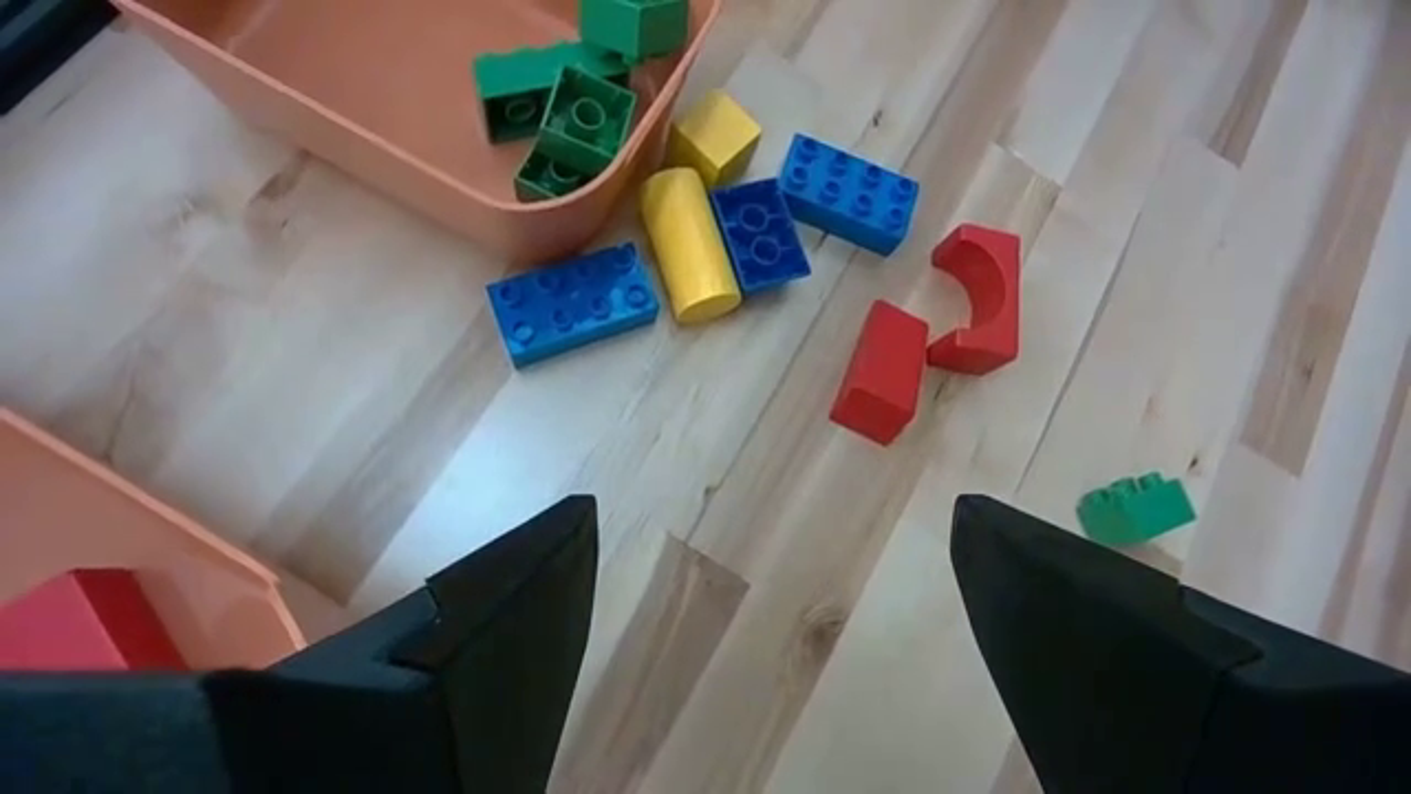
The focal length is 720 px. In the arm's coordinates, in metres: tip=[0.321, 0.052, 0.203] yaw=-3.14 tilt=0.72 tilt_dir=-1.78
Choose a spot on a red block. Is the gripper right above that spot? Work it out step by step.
Red block: at (91, 620)
Spot straight below the gripper: (655, 612)
Error right in the image ≈ -0.184 m
Error up in the image ≈ -0.007 m
Image right, in the arm's axes = (cos(yaw), sin(yaw)) = (cos(-3.14), sin(-3.14)) = (-1.000, -0.002)
Image up, in the arm's axes = (-sin(yaw), cos(yaw)) = (0.002, -1.000)
Move = error right × image right + error up × image up = -0.184 × (-1.000, -0.002) + (-0.007) × (0.002, -1.000) = (0.184, 0.007) m
Goal = tip + move = (0.321, 0.052) + (0.184, 0.007) = (0.505, 0.059) m
Length of the move = √(0.184² + 0.007²) = 0.184 m
Lined up (within 0.02 m)? 0.184 ≥ 0.02, so no
